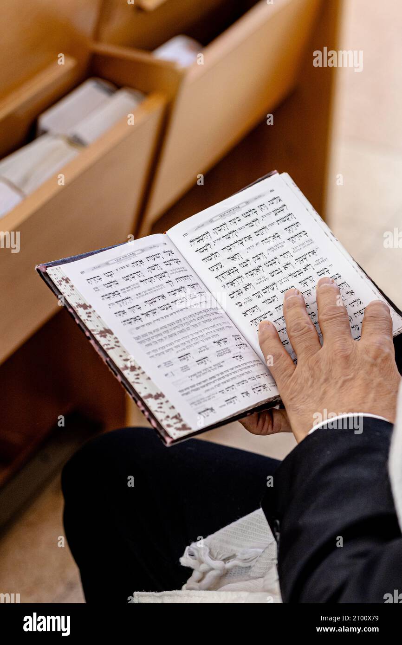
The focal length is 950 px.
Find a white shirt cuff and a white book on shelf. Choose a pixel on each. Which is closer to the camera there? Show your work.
White shirt cuff: pixel (346, 417), depth ≈ 84.3 cm
White book on shelf: pixel (74, 106), depth ≈ 134.6 cm
Compare the depths: 84.3 < 134.6
Closer to the camera: white shirt cuff
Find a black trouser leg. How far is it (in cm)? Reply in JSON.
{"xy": [151, 507], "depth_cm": 104.8}
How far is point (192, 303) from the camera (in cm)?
92.5
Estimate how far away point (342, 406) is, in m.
0.852
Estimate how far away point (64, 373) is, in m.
1.556
